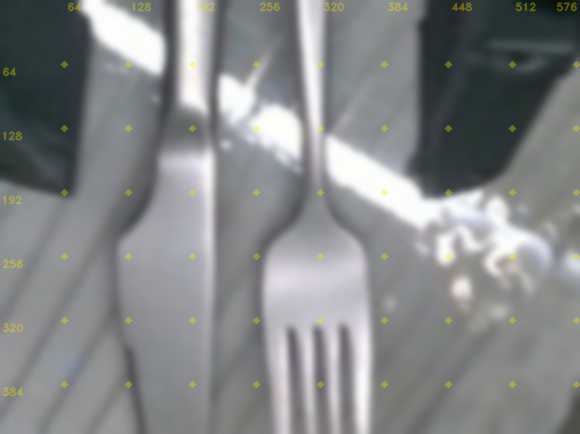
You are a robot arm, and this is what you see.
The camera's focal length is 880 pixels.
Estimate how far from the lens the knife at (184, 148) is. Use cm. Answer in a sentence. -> The distance between the lens and the knife at (184, 148) is 17.9 centimeters.
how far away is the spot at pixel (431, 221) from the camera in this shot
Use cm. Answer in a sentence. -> The spot at pixel (431, 221) lies at roughly 19.3 centimeters from the camera.
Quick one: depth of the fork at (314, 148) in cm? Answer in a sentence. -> The fork at (314, 148) lies at roughly 18.2 centimeters from the camera.
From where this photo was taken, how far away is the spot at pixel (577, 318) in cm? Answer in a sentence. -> The range from the camera to the spot at pixel (577, 318) is 18.1 centimeters.
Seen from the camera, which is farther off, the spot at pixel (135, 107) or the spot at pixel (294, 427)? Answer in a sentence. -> In terms of distance to the camera, between the spot at pixel (135, 107) and the spot at pixel (294, 427) the larger belongs to the spot at pixel (294, 427).
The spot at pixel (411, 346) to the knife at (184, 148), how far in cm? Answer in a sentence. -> A string stretched from the spot at pixel (411, 346) to the knife at (184, 148) would measure 7.2 centimeters.
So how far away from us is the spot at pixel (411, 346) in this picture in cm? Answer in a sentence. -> Along the camera's viewing axis, the spot at pixel (411, 346) is 20.6 centimeters out.
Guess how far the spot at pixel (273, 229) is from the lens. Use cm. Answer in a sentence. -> The picture puts the spot at pixel (273, 229) at a depth of 19.3 centimeters.
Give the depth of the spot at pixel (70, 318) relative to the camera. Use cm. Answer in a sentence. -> The picture puts the spot at pixel (70, 318) at a depth of 20.0 centimeters.
